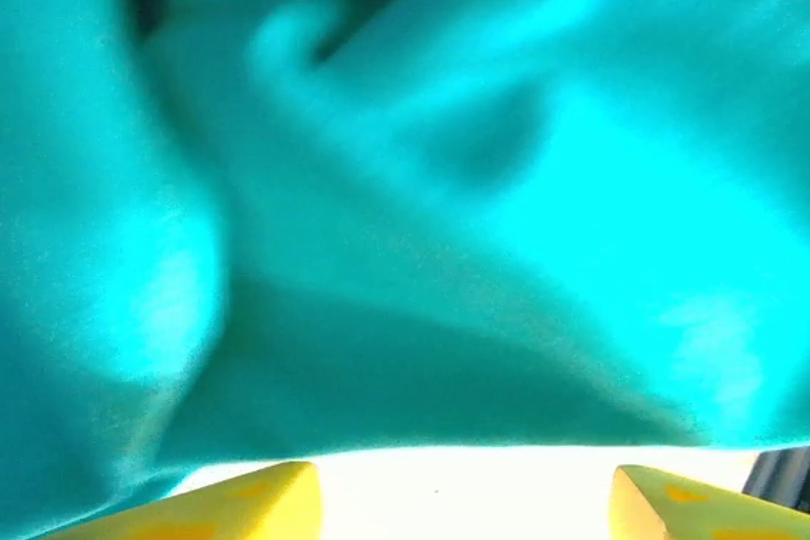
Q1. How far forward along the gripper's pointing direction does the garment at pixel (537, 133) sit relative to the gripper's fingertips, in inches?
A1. 2.5 inches

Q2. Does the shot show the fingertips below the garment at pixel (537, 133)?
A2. yes

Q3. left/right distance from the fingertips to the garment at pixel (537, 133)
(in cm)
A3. right 1.6 centimetres

